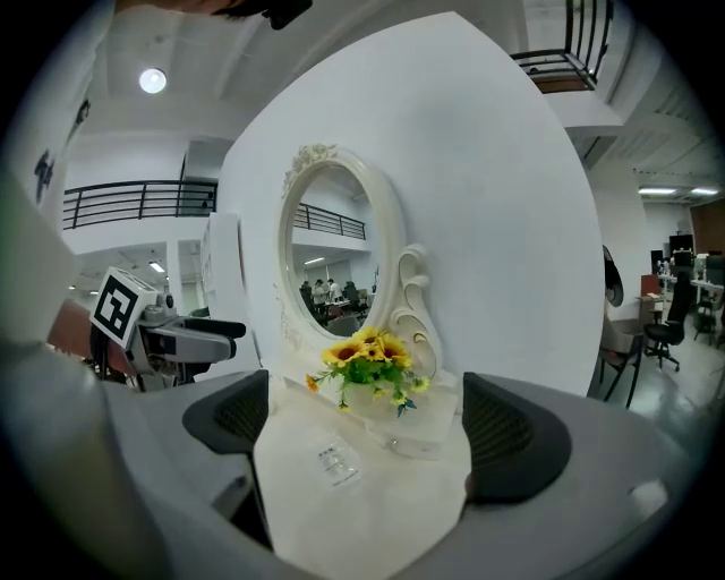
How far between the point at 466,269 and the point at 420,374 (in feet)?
0.811

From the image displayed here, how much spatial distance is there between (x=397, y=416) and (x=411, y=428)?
0.043 meters

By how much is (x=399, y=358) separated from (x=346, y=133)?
621mm

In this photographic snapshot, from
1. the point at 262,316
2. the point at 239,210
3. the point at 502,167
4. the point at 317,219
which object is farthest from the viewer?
the point at 239,210

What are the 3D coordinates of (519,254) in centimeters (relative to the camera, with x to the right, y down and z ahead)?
(27.8, -6.2, 23.9)

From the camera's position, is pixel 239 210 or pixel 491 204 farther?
pixel 239 210

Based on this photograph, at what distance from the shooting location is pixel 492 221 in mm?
258

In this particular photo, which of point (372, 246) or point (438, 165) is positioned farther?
point (372, 246)

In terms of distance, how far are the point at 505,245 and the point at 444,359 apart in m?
0.268

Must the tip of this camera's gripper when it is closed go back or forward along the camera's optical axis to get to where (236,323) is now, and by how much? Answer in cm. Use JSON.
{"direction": "forward", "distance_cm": 12.8}

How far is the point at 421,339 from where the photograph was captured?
13.58 inches

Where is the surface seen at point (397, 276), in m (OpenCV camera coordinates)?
(0.071, -0.025, 0.353)

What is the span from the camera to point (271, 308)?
0.951 m

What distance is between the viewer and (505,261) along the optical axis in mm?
255

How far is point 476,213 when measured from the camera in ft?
0.892

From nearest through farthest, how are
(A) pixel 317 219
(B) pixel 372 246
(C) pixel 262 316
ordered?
1. (B) pixel 372 246
2. (A) pixel 317 219
3. (C) pixel 262 316

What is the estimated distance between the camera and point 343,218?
0.470 m

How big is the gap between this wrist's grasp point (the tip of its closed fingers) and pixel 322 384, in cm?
42.6

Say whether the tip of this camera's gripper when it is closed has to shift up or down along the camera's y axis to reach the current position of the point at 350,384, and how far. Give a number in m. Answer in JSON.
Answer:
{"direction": "down", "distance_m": 0.140}

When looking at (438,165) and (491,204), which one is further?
(438,165)

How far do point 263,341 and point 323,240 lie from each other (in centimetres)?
109.3

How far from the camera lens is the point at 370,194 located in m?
0.365

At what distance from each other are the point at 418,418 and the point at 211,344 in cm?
35.8

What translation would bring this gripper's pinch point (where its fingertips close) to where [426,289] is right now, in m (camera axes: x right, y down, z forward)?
(0.142, -0.052, 0.244)

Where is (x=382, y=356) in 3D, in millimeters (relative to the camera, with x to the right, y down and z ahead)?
(35, 125, 303)

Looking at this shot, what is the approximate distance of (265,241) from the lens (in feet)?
2.907

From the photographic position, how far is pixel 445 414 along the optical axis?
0.274 m
